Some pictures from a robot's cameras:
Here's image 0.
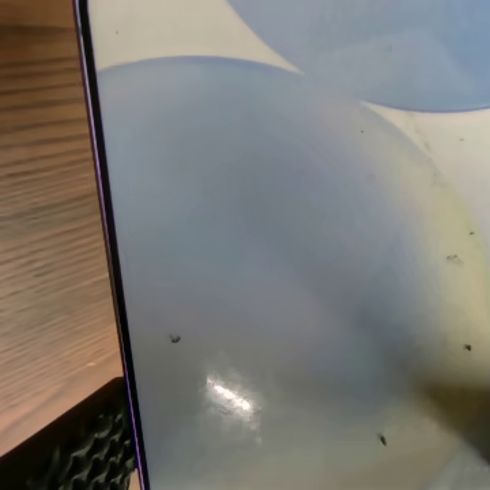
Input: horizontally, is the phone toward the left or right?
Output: right
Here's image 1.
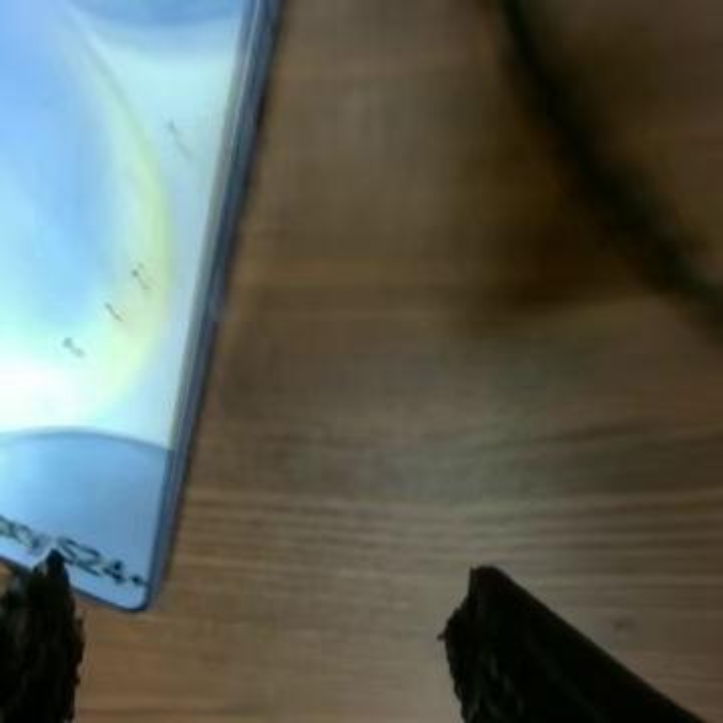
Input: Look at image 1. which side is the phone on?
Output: left
